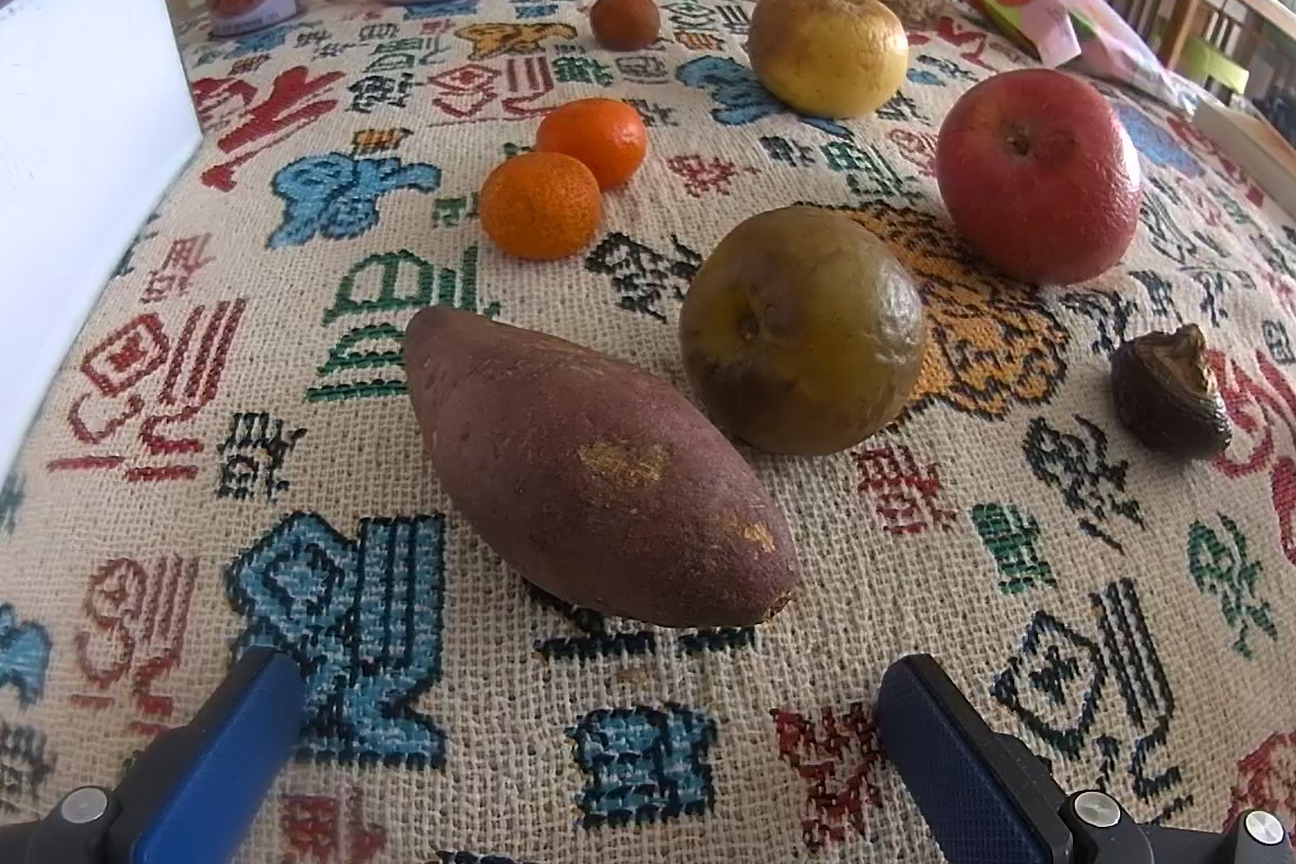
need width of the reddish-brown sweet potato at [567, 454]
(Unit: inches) About 1.4 in
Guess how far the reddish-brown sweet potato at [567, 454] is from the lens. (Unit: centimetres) About 9.8 cm
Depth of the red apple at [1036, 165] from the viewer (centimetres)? About 14.8 cm
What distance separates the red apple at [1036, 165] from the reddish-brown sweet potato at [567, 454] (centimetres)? About 15.6 cm
